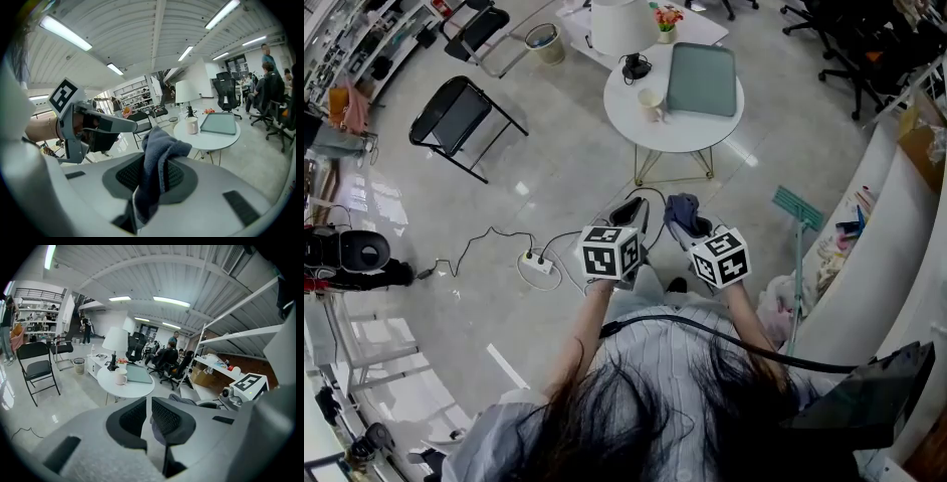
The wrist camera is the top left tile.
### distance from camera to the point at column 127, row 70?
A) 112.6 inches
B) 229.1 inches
A

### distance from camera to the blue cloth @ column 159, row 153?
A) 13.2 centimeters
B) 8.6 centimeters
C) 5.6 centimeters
B

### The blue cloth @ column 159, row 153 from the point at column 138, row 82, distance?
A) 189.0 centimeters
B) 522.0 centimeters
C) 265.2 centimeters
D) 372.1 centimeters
B

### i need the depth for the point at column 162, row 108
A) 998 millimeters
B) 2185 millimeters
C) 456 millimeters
B

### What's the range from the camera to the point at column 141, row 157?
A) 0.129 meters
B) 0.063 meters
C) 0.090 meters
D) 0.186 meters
C

